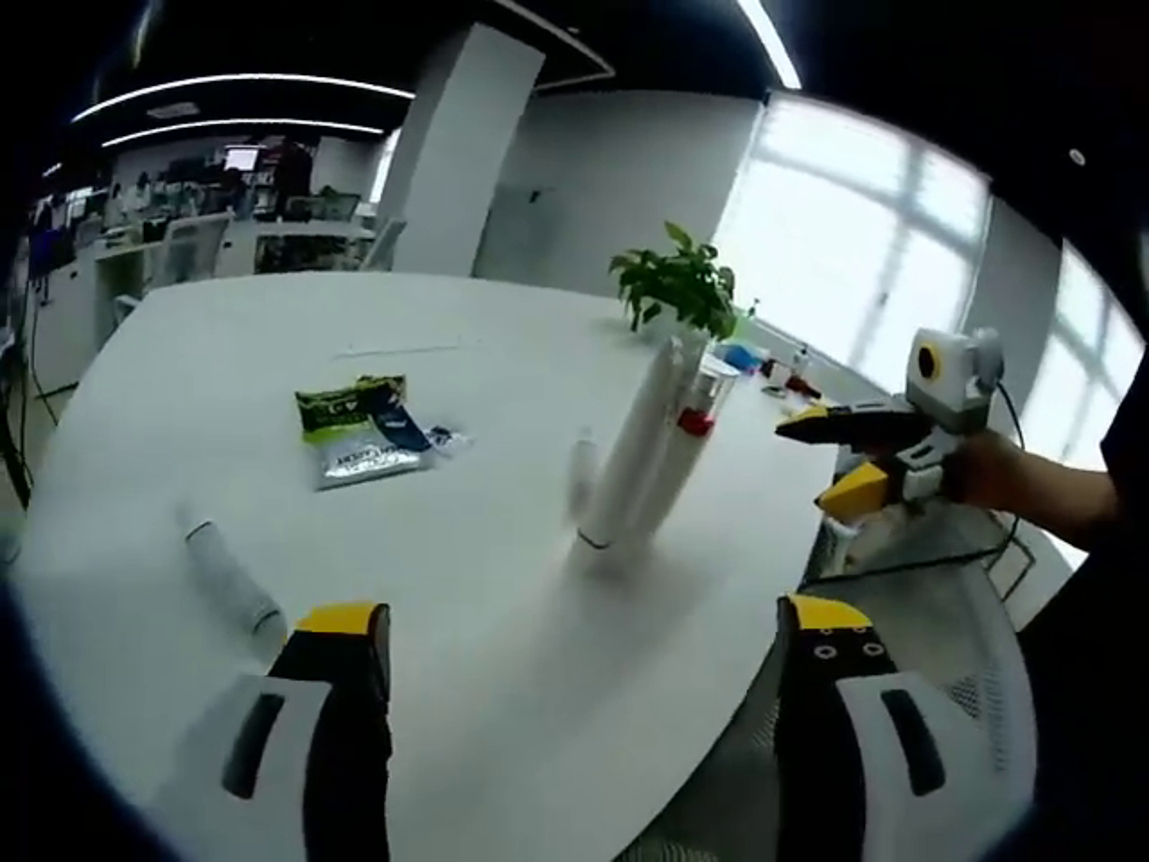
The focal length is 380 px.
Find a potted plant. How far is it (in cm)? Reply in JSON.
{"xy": [684, 279], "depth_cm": 93.6}
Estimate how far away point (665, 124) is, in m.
2.24
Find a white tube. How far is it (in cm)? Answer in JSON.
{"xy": [636, 453], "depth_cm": 22.2}
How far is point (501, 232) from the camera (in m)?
3.42
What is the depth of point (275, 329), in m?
0.44
